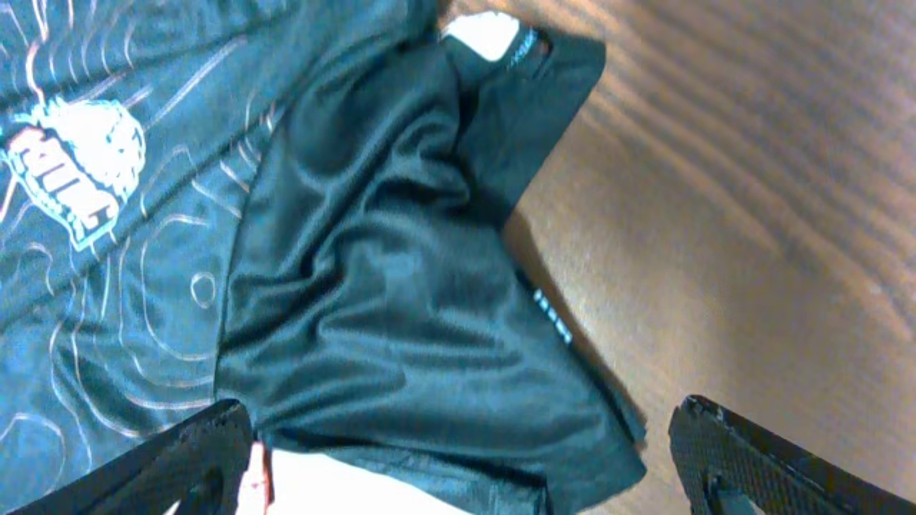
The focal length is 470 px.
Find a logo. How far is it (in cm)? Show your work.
Pixel: (75, 145)
Opposite edges: (35, 107), (124, 204)
Span in the image = √((124 - 35)² + (204 - 107)²) = 132 px
Physical span ≈ 5.9 cm
Depth = focal length × physical span / span in the image = 470 × 5.9 / 132 = 21.0 cm
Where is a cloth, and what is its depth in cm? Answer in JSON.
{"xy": [275, 152], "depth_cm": 18.4}
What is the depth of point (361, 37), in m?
0.180
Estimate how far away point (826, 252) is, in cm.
18.6
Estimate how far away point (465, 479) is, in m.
0.201
